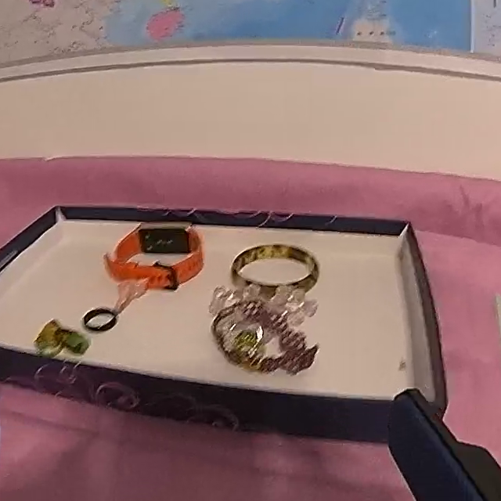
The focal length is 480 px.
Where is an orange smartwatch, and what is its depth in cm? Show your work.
Position in the image: (145, 238)
Opposite edges: (106, 256), (203, 259)
Span in the image = sqrt((203 - 106)**2 + (259 - 256)**2) = 97 px
Actual span ~ 7.4 cm
Distance = focal length * actual span / span in the image = 480 * 7.4 / 97 = 36.6 cm
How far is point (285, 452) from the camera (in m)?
0.209
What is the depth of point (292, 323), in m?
0.286
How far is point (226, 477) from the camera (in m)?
0.200
